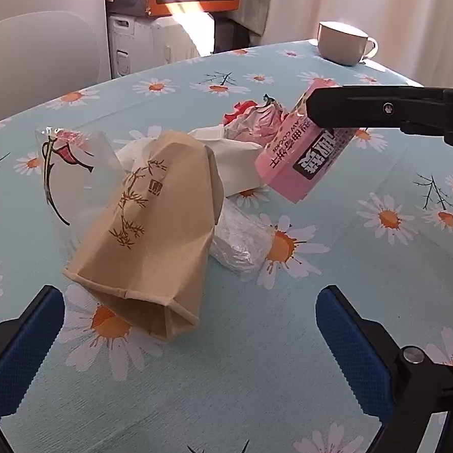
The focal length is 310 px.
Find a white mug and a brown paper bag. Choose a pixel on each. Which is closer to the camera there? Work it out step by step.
White mug: pixel (343, 43), depth: about 46.6 cm
Brown paper bag: pixel (139, 259), depth: about 12.1 cm
Depths: 12.1 < 46.6
Closer: brown paper bag
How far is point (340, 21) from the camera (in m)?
0.833
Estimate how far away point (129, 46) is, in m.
1.035
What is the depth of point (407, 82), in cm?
49.4
